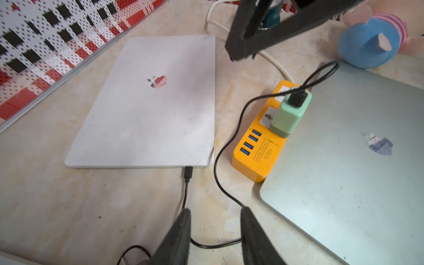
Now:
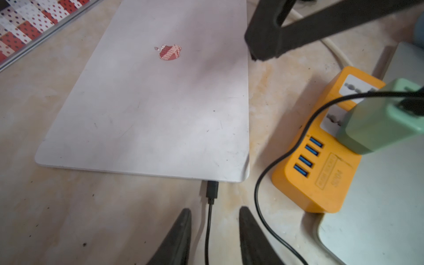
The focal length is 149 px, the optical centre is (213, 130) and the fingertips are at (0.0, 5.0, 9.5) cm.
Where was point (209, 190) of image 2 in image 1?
[185, 173]
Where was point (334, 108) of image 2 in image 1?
[270, 109]
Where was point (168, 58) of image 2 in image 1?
[157, 86]
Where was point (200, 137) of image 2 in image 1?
[179, 137]
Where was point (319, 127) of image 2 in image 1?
[259, 123]
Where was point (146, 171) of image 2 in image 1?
[142, 163]
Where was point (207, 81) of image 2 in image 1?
[185, 99]
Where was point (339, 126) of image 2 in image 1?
[270, 120]
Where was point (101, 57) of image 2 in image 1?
[109, 89]
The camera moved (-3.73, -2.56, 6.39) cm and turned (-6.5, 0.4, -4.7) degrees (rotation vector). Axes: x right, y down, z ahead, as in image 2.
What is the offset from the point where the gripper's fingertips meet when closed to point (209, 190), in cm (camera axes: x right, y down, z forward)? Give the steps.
Match in image 1: (185, 173)
Lens distortion: small
Without the rotation = (185, 173) rotated by (6.5, -0.4, 4.7) degrees = (182, 153)
Disparity in y = 153 − 190 = -37 px
Pixels from centre = 153 − 130 = 23 px
Depth = (focal length × move down − pixels from centre × move ahead) ÷ disparity = (149 × (-2.56) − 23 × 6.39) ÷ (-37) = (-381.44 − 146.97) ÷ (-37) = -528.41 ÷ (-37) = 14.3 cm
Right of the camera ≈ -0.4 cm
Down from the camera ≈ 5.4 cm
From the fingertips = (right, down, depth) − fingertips = (-0.4, 5.4, 14.3) − (0.0, 5.0, 9.5) = (-0.4, 0.4, 4.8) cm
Between the fingers? no
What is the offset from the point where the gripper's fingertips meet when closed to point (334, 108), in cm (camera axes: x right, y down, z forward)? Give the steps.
Match in image 1: (270, 109)
Lens distortion: small
Without the rotation = (270, 109) rotated by (6.5, -0.4, 4.7) degrees = (272, 96)
Disparity in x = 272 − 334 = -62 px
Pixels from centre = 272 − 213 = 59 px
Depth = (focal length × move right − pixels from centre × move ahead) ÷ disparity = (149 × (-3.73) − 59 × 6.39) ÷ (-62) = (-555.77 − 377.01) ÷ (-62) = -932.78 ÷ (-62) = 15.0 cm
Right of the camera ≈ 12.2 cm
Down from the camera ≈ -2.0 cm
From the fingertips = (right, down, depth) − fingertips = (12.2, -2.0, 15.0) − (0.0, 5.0, 9.5) = (12.2, -7.0, 5.5) cm
Between the fingers? no
